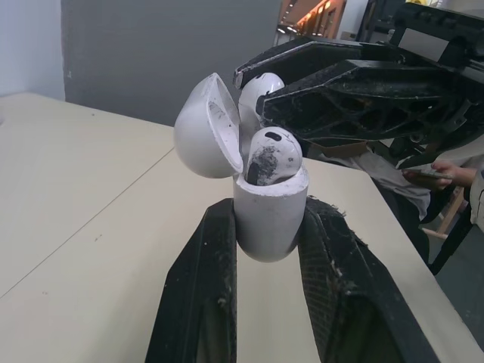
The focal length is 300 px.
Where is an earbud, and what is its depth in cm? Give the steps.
Location: (274, 154)
Edges: (272, 185), (279, 128)
Span in the image = √((279 - 272)² + (185 - 128)²) = 57 px
Actual span ≈ 1.5 cm
Distance from the camera = focal length × actual span / span in the image = 300 × 1.5 / 57 = 7.9 cm
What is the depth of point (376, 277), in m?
0.062
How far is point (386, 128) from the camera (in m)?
0.108
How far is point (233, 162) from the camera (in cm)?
7.7
